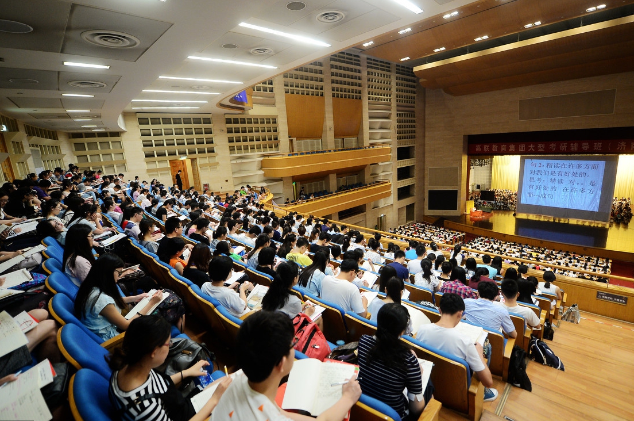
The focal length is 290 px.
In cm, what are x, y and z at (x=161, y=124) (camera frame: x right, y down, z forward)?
(-687, -383, 1328)

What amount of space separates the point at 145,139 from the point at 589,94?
20.9m

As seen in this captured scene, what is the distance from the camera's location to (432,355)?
2.12 m

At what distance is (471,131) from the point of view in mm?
18079

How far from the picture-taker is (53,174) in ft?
31.7

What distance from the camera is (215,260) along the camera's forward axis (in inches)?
105

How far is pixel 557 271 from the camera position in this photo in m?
7.54

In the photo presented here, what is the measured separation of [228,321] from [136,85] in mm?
6096

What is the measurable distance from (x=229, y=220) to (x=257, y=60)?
342 centimetres

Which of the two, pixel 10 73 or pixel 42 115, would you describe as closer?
pixel 10 73

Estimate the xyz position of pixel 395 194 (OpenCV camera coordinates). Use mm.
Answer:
(5763, -1209, 21029)

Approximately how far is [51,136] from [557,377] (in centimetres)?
1715

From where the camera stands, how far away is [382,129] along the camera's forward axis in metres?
21.3

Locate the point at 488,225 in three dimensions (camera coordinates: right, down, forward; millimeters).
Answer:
(10465, 868, 17522)

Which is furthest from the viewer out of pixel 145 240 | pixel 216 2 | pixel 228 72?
pixel 228 72

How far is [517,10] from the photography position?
950 centimetres

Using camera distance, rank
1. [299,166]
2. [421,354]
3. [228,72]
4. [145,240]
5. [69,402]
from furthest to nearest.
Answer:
[299,166] > [228,72] > [145,240] > [421,354] > [69,402]

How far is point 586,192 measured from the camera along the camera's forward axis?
14530 millimetres

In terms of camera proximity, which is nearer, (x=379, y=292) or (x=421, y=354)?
(x=421, y=354)

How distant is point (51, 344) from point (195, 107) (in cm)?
1152

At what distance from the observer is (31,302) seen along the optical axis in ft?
7.18

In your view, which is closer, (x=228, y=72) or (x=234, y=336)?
(x=234, y=336)

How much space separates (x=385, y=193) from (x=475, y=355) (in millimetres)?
17831
